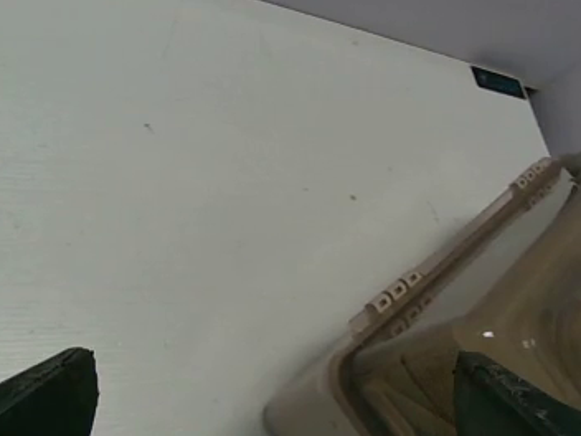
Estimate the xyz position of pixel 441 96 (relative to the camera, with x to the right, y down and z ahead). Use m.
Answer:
(0.180, -0.143, 0.791)

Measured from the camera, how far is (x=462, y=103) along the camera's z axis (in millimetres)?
812

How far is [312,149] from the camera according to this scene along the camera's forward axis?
0.623 m

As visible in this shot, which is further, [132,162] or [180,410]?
[132,162]

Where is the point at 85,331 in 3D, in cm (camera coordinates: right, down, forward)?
(-13.6, 7.5, 42.2)

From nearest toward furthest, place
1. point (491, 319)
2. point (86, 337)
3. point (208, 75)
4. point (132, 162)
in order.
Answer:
point (491, 319), point (86, 337), point (132, 162), point (208, 75)

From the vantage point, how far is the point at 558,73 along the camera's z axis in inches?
37.50

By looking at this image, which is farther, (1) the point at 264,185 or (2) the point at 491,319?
(1) the point at 264,185

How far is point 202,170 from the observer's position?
0.537 metres

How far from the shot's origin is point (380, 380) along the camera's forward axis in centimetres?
36.6

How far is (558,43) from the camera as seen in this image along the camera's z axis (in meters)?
0.881

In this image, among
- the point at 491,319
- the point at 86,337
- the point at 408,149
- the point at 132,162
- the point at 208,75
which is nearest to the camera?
the point at 491,319

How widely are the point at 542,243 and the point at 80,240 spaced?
30.4 centimetres

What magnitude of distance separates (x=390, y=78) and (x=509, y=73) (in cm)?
26.6

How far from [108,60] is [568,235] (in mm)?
372

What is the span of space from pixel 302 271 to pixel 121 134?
0.600ft

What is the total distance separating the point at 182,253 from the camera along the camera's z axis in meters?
0.491

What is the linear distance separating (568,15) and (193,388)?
0.675 m

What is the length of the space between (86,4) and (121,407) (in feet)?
1.083

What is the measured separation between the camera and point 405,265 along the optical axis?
623 millimetres

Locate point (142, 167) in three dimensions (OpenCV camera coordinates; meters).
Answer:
(-0.114, -0.038, 0.507)

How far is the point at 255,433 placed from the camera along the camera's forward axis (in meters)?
0.456
